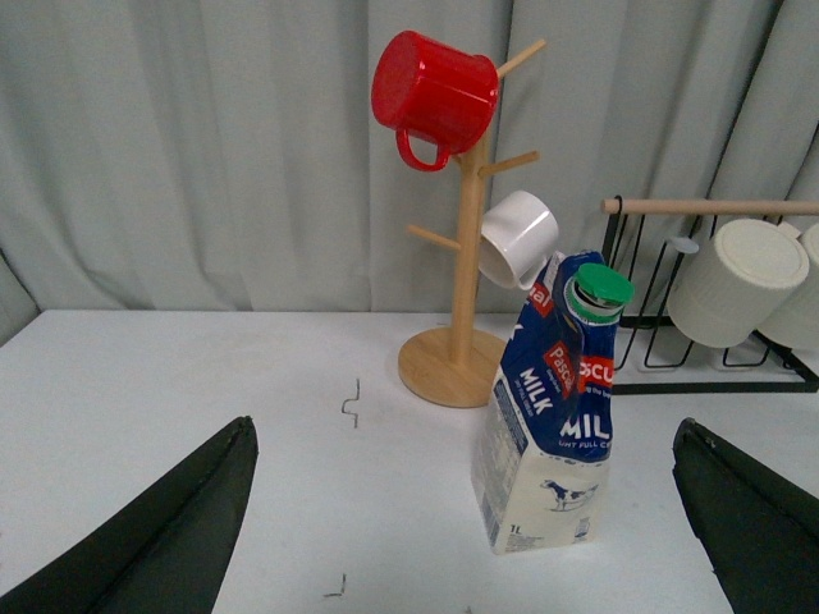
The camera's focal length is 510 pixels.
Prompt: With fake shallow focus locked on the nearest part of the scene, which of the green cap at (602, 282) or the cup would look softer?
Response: the cup

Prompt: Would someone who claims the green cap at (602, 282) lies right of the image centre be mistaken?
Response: no

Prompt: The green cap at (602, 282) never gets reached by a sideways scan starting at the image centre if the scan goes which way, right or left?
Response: left

